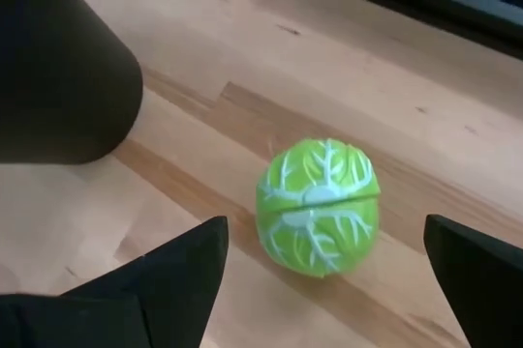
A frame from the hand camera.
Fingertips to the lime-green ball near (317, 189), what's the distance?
1.4 cm

